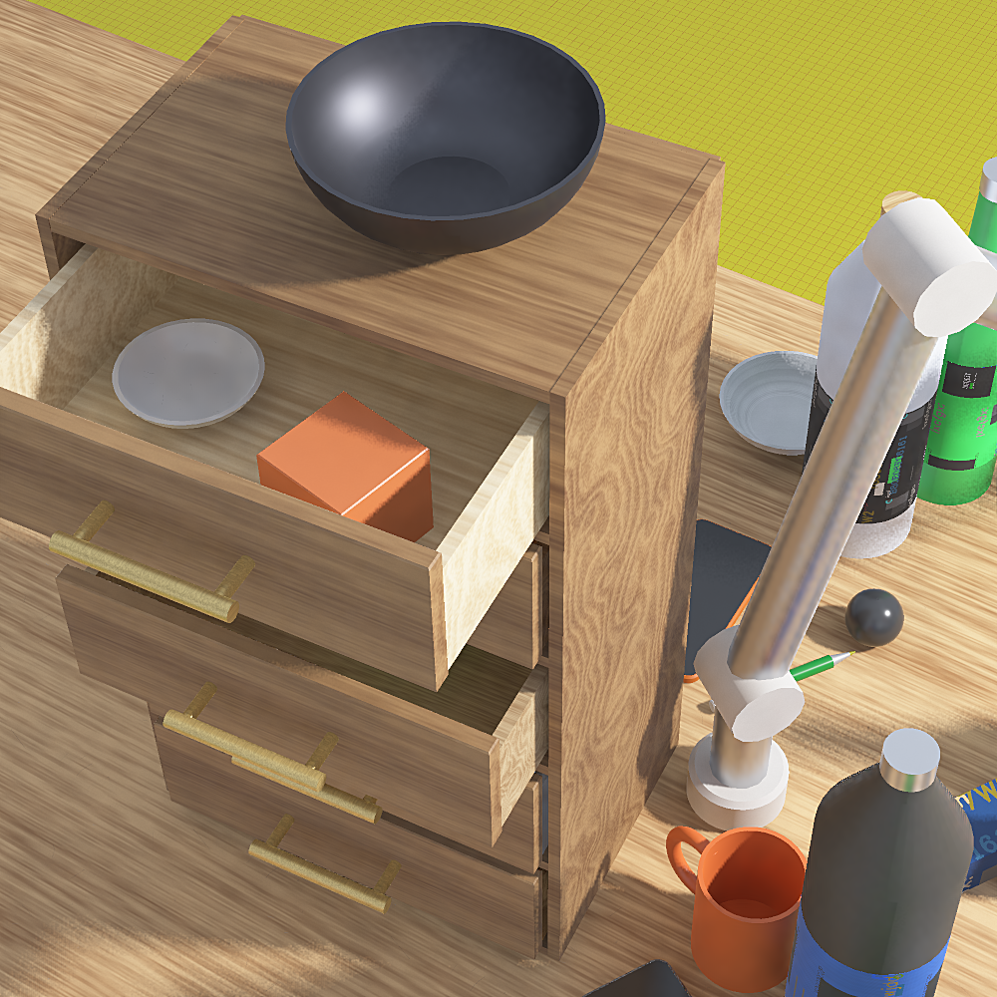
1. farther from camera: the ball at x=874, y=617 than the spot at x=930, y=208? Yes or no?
yes
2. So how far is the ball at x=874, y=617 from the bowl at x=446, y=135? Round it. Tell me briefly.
Just about 0.6 m.
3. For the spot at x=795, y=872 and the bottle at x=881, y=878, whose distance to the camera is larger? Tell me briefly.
the spot at x=795, y=872
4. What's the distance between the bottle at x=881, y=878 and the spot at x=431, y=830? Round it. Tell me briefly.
Around 0.3 m.
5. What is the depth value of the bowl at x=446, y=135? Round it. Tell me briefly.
About 1.1 m from the camera.
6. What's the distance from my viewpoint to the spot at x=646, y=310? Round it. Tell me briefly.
Somewhere near 1.1 m.
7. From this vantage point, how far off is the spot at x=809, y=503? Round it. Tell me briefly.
1.3 m or so.
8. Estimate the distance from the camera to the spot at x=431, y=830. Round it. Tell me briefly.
1.3 m from the camera.
